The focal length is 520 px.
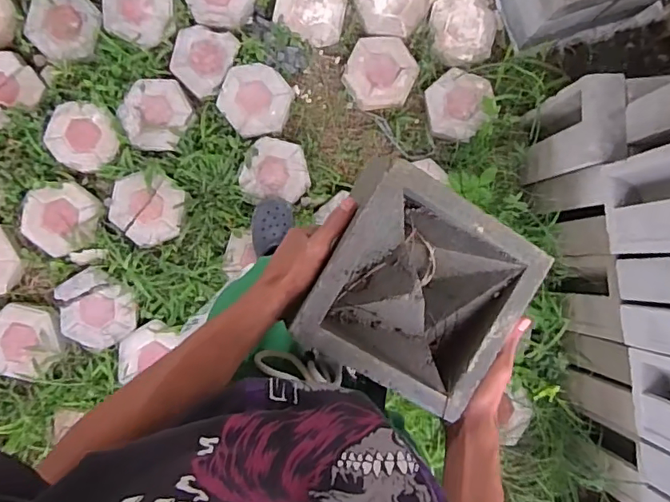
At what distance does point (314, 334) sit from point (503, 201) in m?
0.971

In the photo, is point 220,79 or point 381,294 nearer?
point 381,294

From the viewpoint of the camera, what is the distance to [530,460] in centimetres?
141.0

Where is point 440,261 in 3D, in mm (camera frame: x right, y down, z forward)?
(110, 11, 543)

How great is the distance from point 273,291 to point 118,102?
3.825ft

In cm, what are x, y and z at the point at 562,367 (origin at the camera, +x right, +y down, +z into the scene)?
(58.8, 30.1, 133.7)

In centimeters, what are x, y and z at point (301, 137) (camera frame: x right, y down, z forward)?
(-9.5, -32.5, 148.5)

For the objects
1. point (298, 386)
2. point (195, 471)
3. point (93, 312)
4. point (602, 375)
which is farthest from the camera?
point (93, 312)

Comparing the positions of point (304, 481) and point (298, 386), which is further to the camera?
point (298, 386)

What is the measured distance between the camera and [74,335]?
1.379m

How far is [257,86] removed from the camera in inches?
56.65

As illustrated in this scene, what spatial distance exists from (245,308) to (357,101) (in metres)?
1.109

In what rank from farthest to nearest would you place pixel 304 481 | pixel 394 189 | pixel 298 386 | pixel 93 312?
pixel 93 312, pixel 394 189, pixel 298 386, pixel 304 481

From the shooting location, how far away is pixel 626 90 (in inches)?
45.11

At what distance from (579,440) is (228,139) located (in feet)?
4.016

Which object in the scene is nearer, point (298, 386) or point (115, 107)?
point (298, 386)

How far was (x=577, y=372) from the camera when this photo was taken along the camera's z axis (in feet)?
4.367

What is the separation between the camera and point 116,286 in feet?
4.574

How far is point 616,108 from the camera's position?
113.6 centimetres

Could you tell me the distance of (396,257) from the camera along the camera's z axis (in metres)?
0.531

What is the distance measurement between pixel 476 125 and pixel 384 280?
1.049 m

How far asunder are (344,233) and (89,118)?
1.190m

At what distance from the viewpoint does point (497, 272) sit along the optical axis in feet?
1.749
